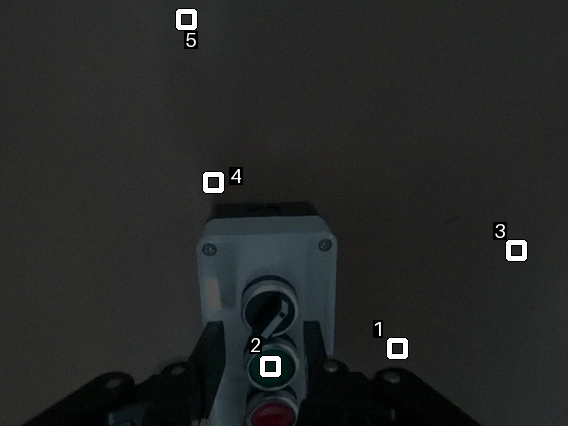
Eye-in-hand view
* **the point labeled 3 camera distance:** 257mm
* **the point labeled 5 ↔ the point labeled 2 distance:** 197mm
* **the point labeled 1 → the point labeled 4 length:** 192mm
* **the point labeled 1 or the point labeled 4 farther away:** the point labeled 1
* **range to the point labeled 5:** 196mm
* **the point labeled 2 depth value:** 174mm
